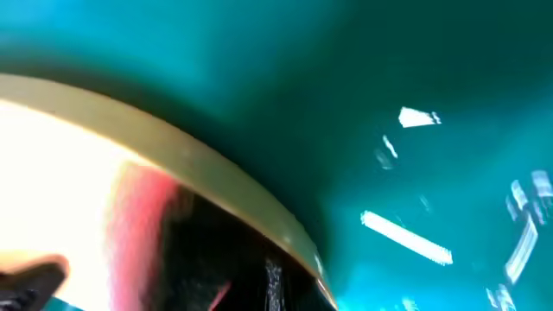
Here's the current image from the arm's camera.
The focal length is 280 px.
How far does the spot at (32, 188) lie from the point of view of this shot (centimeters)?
13.1 centimeters

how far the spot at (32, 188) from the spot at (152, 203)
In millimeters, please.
67 millimeters

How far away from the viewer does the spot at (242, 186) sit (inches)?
3.5 inches

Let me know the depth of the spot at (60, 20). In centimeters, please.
6.8 centimeters

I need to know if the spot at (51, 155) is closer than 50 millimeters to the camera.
no

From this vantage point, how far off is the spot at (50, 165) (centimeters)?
11.7 centimeters

